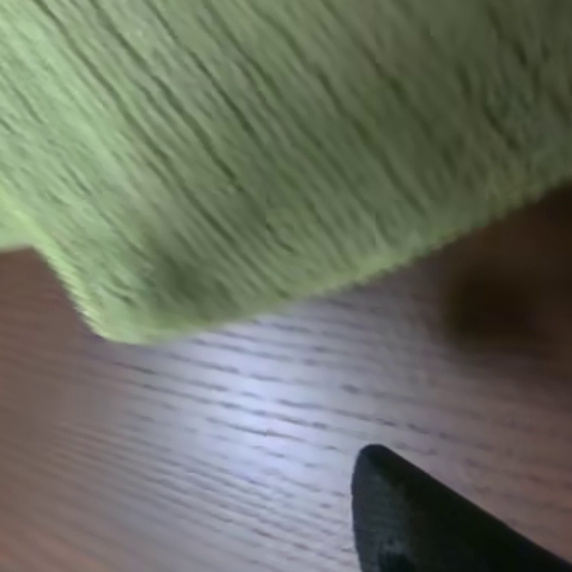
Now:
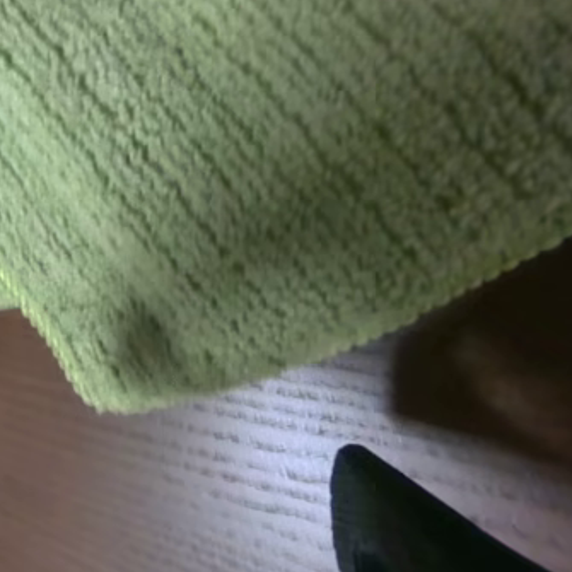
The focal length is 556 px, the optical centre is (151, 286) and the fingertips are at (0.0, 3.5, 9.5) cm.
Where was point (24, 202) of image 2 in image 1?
[43, 141]
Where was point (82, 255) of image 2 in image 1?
[101, 193]
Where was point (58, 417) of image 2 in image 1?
[56, 350]
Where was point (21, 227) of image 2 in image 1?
[38, 166]
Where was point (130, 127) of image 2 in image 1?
[157, 72]
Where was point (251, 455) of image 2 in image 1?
[249, 383]
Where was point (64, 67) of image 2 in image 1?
[95, 12]
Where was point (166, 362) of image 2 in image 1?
[180, 295]
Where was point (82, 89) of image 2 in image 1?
[113, 34]
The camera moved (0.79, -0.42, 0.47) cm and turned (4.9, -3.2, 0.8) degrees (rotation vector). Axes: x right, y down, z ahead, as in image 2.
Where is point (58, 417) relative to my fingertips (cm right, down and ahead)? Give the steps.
Match in image 1: (56, 350)
Lens distortion: small
With the camera's turn undone = (56, 350) rotated by (-4.9, 3.2, -0.8) degrees = (88, 399)
Parallax in x = 88 - 58 = 30 px
Pixels from centre = 88 - 151 = -63 px
Depth = (focal length · move right - pixels from centre · move ahead) / parallax = (556 · 0.79 - (-63) · 0.47) / 30 = (439.24 - (-29.61)) / 30 = 468.85 / 30 = 15.6 cm
Right of the camera = (x - centre x) · depth / focal length = (58 - 151) · 15.6 / 556 = -2.6 cm
Down from the camera = (y - centre y) · depth / focal length = (417 - 286) · 15.6 / 556 = 3.7 cm
From the fingertips = (right, down, depth) - fingertips = (-2.6, 3.7, 15.6) - (0.0, 3.5, 9.5) = (-2.6, 0.2, 6.1) cm
Between the fingers? no
